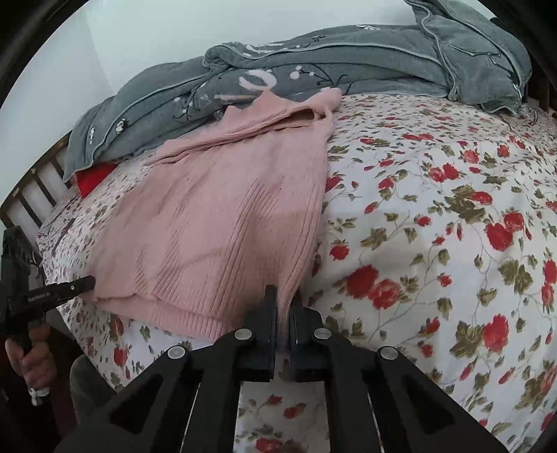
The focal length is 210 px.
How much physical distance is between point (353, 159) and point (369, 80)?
361 mm

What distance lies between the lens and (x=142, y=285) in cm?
14.5

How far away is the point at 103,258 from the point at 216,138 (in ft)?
0.822

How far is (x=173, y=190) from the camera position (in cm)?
24.7

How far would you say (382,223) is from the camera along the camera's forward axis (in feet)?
0.380

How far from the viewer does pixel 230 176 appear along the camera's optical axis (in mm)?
215

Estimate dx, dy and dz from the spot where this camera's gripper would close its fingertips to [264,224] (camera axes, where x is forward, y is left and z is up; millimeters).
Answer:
(14, 13, 45)

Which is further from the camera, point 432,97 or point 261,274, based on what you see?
point 432,97

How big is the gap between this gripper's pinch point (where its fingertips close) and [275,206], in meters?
0.064

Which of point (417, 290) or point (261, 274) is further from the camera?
point (261, 274)

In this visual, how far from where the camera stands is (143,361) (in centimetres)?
12.8

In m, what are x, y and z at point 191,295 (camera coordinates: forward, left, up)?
(0.123, 0.057, -0.036)

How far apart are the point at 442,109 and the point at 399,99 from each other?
3.91 inches

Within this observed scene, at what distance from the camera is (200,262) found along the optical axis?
13.6 cm

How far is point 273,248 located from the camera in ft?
0.425

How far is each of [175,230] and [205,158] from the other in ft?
0.540

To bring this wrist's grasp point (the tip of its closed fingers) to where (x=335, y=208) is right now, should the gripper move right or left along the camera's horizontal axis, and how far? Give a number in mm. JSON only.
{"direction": "right", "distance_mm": 33}

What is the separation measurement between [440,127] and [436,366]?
0.298 metres

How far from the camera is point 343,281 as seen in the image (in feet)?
0.351

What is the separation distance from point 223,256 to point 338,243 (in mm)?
70

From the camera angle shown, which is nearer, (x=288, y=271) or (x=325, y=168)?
(x=288, y=271)

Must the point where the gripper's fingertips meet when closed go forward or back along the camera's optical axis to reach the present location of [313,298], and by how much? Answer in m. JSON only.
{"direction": "back", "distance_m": 0.021}

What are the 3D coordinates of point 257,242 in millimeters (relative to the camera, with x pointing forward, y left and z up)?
(136, 16, -3)

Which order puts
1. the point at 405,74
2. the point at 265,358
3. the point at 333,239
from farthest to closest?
the point at 405,74 → the point at 333,239 → the point at 265,358

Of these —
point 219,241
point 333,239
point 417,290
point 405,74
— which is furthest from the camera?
point 405,74

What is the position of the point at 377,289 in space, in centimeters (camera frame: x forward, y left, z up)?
(9.9, -4.8, -2.6)

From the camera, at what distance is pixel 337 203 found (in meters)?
0.138
